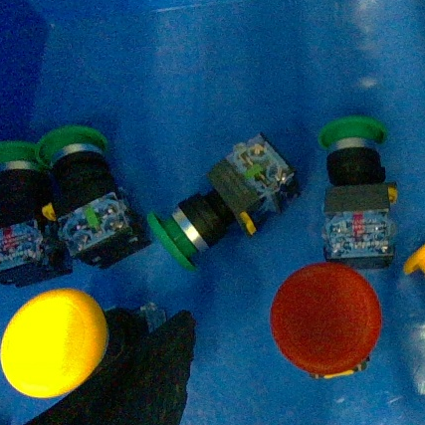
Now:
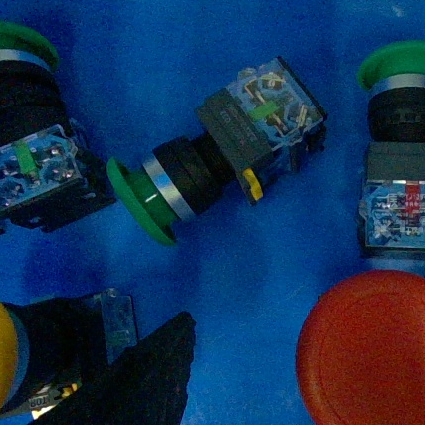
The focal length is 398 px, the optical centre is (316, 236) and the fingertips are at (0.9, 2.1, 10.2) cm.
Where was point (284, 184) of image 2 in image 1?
[272, 221]
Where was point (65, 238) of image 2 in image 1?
[116, 271]
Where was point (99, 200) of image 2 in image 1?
[140, 242]
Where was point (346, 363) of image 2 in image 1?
[296, 314]
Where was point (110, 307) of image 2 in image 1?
[152, 317]
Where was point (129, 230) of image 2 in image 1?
[163, 261]
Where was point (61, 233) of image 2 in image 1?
[113, 268]
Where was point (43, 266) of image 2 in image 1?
[100, 292]
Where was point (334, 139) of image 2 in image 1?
[308, 187]
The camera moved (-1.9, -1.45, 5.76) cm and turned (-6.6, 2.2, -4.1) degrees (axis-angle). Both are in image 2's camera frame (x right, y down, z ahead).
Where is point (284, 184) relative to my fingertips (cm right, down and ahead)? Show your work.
Match in image 1: (272, 221)
Lens distortion: small
With the camera's turn undone = (272, 221) rotated by (6.6, -2.2, 4.1) degrees = (259, 171)
Shift in x = 259 - 284 = -25 px
Pixels from centre = 259 - 316 = -57 px
Depth = (focal length × move right - pixels from centre × move ahead) / shift = (398 × (-1.9) - (-57) × 5.76) / (-25) = (-756.2 - (-328.32)) / (-25) = -427.88 / (-25) = 17.1 cm
Right of the camera = (x - centre x) × depth / focal length = (284 - 316) × 17.1 / 398 = -1.4 cm
Down from the camera = (y - centre y) × depth / focal length = (184 - 236) × 17.1 / 398 = -2.2 cm
From the fingertips = (right, down, depth) - fingertips = (-1.4, -2.2, 17.1) - (0.9, 2.1, 10.2) = (-2.3, -4.3, 6.9) cm
Is that point where the fingertips would close? no
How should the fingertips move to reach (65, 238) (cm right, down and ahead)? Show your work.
Match in image 1: (116, 271)
Lens distortion: small
With the camera's turn undone = (116, 271) rotated by (6.6, -2.2, 4.1) degrees = (96, 210)
Shift in x = 96 - 65 = 31 px
Pixels from centre = 96 - 316 = -220 px
Depth = (focal length × move right - pixels from centre × move ahead) / shift = (398 × (-1.9) - (-220) × 5.76) / 31 = (-756.2 - (-1267.2)) / 31 = 511 / 31 = 16.5 cm
Right of the camera = (x - centre x) × depth / focal length = (65 - 316) × 16.5 / 398 = -10.4 cm
Down from the camera = (y - centre y) × depth / focal length = (238 - 236) × 16.5 / 398 = 0.1 cm
From the fingertips = (right, down, depth) - fingertips = (-10.4, 0.1, 16.5) - (0.9, 2.1, 10.2) = (-11.3, -2.0, 6.3) cm
Is that point where the fingertips would close? no
